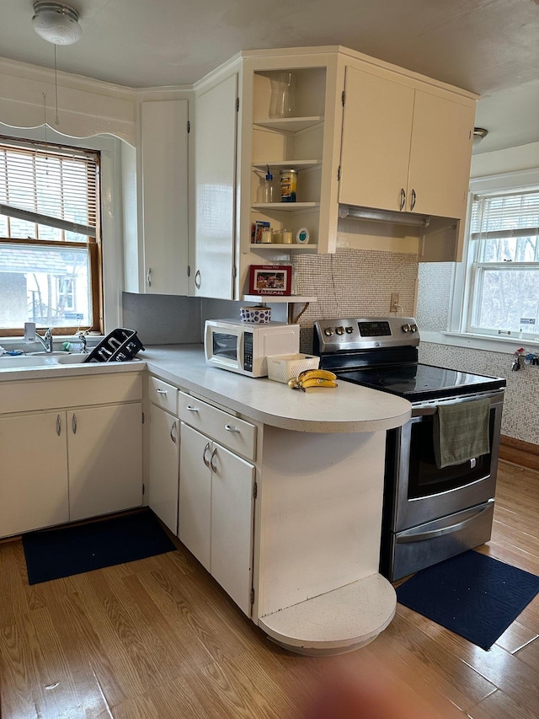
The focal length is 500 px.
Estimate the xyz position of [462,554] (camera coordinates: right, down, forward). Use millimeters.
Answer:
(985, 992, 2529)

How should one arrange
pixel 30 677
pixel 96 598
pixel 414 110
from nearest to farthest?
pixel 30 677 → pixel 96 598 → pixel 414 110

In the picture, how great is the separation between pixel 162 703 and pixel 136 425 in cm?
143

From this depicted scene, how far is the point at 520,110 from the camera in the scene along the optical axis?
3.03m

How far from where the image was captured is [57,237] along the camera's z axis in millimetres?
3092

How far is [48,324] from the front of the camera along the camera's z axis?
3.12 m

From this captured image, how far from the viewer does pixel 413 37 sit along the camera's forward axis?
211 cm

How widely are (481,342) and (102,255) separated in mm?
2993

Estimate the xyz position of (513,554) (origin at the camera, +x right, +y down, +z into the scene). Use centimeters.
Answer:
(125, 100, 254)

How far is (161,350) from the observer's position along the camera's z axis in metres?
3.16

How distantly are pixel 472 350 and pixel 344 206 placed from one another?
7.34 ft

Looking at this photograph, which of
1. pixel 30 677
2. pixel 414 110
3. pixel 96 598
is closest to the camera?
pixel 30 677

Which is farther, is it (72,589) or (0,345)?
(0,345)

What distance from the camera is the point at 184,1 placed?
1.90m

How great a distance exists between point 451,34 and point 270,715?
2643mm

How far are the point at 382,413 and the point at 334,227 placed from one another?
100 centimetres

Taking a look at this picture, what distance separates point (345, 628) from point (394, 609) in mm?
245

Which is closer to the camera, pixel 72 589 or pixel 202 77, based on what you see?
pixel 72 589

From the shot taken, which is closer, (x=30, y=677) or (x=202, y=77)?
(x=30, y=677)

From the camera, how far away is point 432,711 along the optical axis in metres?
1.58

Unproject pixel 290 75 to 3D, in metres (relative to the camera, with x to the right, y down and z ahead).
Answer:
(0.10, -1.38, 2.41)

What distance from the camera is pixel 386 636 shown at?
1.93 metres

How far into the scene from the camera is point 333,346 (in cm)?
258
